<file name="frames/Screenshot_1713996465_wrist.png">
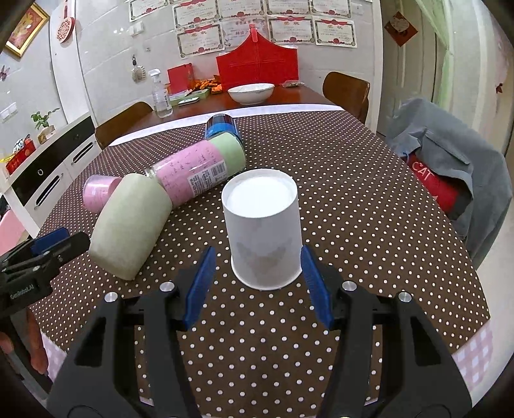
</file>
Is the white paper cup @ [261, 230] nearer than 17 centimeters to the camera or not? yes
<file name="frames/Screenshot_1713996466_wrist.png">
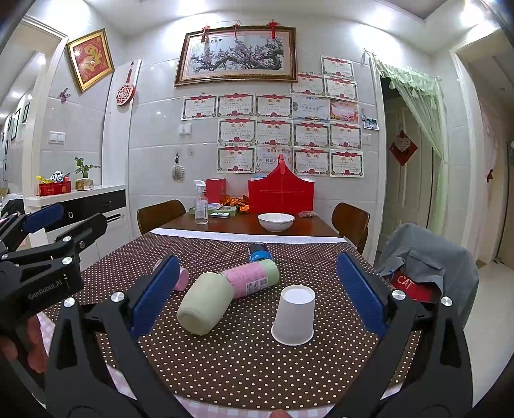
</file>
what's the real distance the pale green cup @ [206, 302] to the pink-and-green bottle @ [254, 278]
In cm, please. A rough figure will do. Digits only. 13
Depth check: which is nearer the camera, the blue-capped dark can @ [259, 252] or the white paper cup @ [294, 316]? white paper cup
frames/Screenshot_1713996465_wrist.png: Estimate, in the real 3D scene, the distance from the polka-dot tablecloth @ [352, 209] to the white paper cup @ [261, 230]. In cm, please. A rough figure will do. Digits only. 16
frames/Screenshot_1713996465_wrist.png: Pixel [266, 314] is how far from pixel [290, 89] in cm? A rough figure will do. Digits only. 90
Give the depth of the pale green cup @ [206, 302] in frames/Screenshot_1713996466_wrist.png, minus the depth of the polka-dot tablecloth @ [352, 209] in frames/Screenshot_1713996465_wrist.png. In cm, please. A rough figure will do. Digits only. 5
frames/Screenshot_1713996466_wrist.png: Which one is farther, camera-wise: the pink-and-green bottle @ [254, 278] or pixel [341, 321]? pink-and-green bottle @ [254, 278]
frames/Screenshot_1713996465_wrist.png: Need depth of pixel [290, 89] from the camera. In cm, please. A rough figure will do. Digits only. 80
